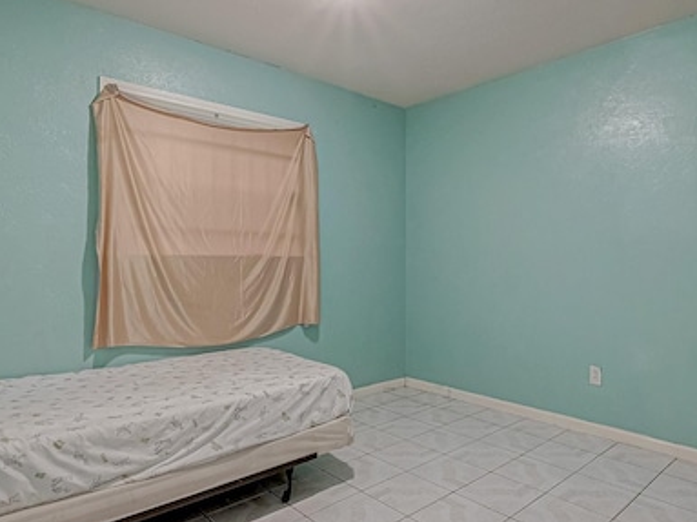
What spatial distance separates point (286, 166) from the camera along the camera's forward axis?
11.4 ft

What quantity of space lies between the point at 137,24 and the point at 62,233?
1.32 m

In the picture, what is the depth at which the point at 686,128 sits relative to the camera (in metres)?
2.51

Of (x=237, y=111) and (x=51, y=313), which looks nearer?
(x=51, y=313)

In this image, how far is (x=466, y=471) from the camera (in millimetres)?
2521

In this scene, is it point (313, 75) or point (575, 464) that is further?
point (313, 75)

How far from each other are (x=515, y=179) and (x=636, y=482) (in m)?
2.12

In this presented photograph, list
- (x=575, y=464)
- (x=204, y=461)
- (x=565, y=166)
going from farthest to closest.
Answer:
(x=565, y=166) → (x=575, y=464) → (x=204, y=461)

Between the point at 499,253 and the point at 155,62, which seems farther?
the point at 499,253

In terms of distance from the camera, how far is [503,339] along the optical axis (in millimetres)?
3507

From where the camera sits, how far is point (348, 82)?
372 centimetres

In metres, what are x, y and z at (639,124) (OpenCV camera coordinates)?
(1.82, -0.85, 2.70)

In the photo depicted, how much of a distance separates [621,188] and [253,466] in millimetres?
2666

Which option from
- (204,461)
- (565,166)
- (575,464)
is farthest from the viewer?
(565,166)

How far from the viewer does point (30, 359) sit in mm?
2574

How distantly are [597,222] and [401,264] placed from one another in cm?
181

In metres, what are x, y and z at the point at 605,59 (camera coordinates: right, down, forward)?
(1.69, -1.32, 2.86)

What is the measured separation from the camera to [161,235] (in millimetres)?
2893

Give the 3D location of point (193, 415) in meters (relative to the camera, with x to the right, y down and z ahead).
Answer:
(-0.63, 0.65, 2.02)

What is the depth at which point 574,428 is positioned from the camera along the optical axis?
3048mm

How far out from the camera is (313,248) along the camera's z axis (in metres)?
3.58

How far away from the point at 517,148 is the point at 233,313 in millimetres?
2387

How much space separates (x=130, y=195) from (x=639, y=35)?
323 centimetres
